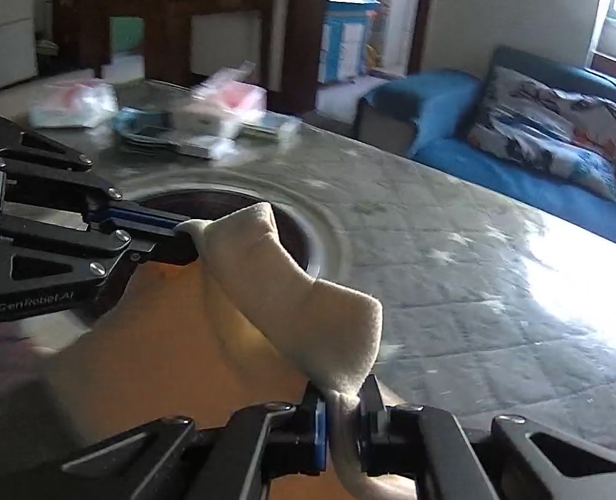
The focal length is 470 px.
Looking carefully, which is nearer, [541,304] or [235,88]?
[541,304]

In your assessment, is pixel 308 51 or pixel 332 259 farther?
pixel 308 51

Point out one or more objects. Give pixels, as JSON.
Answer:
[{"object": "round dark inset", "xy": [228, 209]}, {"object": "cream garment", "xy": [303, 316]}]

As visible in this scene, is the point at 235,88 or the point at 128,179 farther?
the point at 235,88

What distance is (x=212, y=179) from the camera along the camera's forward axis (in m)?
0.539

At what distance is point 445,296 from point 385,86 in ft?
3.994

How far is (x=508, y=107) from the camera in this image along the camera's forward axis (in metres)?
1.667

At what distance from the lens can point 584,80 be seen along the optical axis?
5.158 ft

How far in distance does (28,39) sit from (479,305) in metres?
4.490

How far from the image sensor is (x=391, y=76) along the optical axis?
3977mm

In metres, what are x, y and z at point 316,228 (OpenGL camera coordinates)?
(0.009, 0.021, -0.459)

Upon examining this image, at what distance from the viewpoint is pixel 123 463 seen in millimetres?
72

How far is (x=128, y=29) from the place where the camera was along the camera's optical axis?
11.328ft

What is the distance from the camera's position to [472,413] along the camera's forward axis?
0.916 feet

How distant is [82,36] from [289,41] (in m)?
2.370

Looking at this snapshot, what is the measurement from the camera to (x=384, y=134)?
1.443m

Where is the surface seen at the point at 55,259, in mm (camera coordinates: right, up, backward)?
(-103, -3, -170)

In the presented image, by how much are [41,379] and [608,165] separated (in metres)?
1.815
